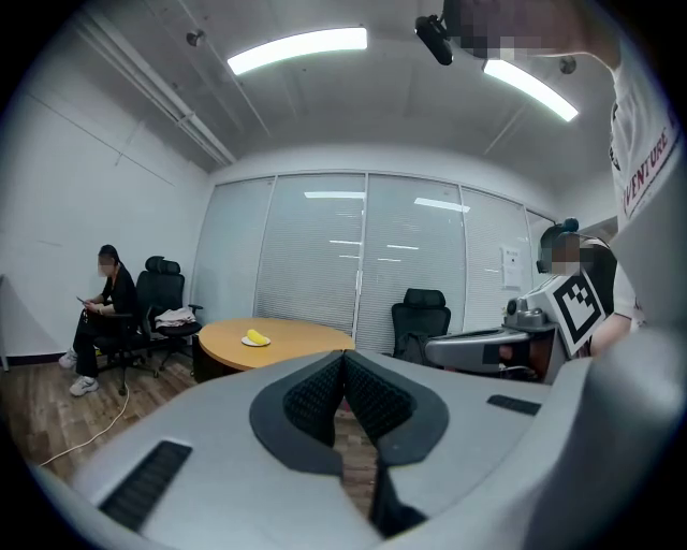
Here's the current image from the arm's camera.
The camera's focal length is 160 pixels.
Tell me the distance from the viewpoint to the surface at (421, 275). 1.45 metres
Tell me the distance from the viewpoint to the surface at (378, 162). 1.64 metres
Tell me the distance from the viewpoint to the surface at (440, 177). 1.52 metres
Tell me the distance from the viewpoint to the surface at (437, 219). 1.49 metres
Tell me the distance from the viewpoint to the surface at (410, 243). 1.50 metres
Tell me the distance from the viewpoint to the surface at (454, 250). 1.44 metres
